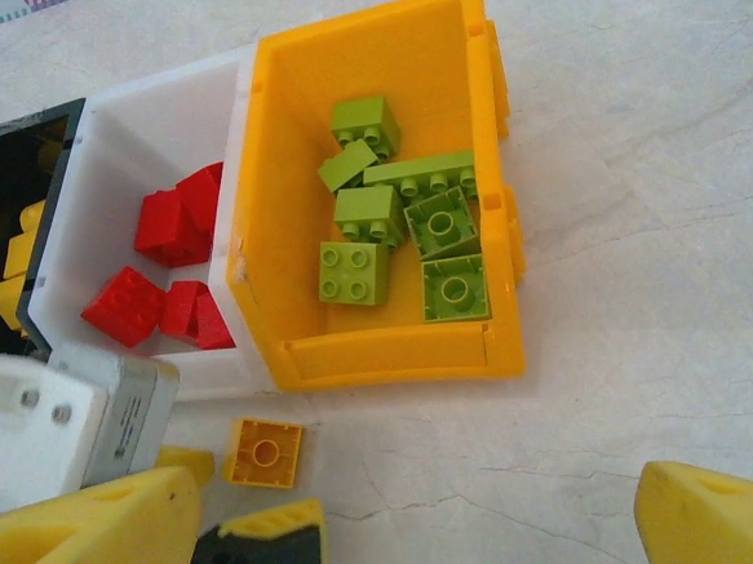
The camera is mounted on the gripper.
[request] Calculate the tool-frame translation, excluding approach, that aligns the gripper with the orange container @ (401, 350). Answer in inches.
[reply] 0.2 inches left, 1.8 inches down.
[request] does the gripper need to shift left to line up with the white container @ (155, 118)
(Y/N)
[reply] Y.
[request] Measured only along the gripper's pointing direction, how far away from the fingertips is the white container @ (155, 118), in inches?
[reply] Around 9.6 inches.
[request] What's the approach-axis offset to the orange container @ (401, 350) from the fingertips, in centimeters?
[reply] Around 12.2 centimeters.
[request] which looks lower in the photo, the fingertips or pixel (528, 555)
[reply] Pixel (528, 555).
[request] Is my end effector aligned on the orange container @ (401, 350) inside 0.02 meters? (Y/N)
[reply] N.
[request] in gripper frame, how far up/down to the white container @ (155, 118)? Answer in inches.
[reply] 1.5 inches up.
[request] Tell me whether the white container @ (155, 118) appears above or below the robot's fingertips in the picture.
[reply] Above.
